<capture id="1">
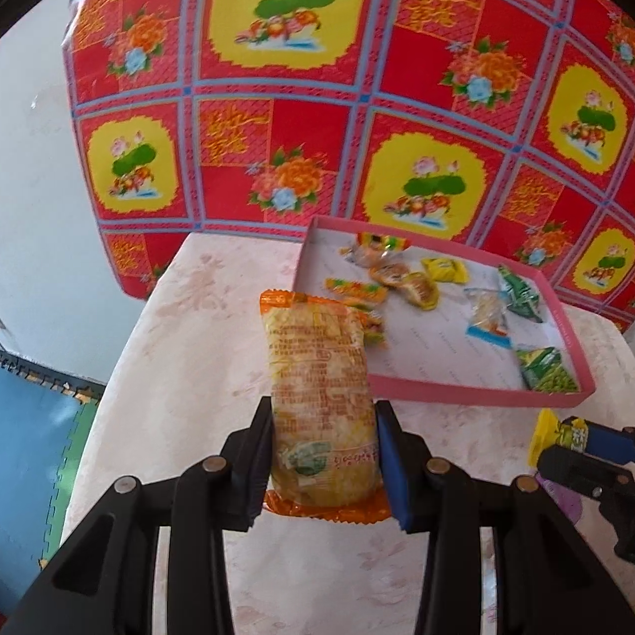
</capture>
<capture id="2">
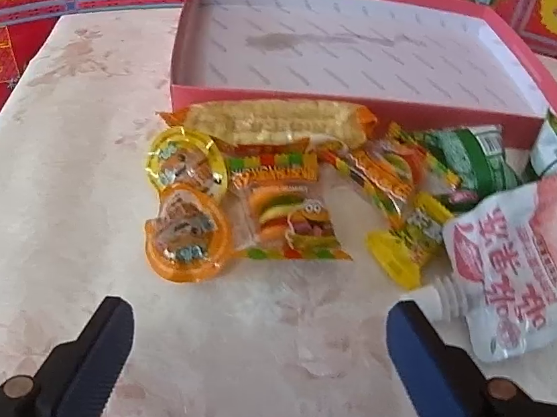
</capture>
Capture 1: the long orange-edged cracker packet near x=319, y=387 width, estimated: 37 millimetres.
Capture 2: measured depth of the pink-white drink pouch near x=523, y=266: 147 millimetres.
